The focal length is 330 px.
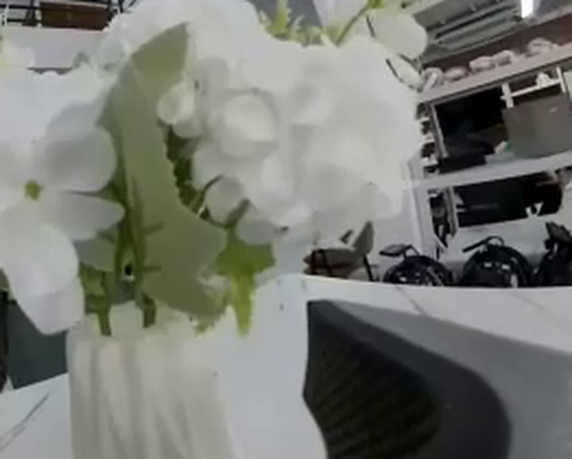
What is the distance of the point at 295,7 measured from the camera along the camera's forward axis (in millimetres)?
2884

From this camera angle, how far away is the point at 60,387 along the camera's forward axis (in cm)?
37.9

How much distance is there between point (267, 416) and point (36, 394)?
11.83 inches

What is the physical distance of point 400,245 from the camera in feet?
5.682

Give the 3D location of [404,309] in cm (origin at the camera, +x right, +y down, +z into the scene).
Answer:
(18.2, 12.2, 54.7)

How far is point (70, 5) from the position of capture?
2637mm

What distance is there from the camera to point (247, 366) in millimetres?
455

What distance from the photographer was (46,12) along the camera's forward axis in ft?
7.957

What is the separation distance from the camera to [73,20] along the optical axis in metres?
2.681

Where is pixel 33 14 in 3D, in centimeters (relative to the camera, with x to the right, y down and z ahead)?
(-264.7, -235.2, 239.0)

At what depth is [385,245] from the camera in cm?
191.8

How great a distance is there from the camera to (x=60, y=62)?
2.456 metres

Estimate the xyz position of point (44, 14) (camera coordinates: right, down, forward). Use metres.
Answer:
(-2.480, -2.314, 2.408)
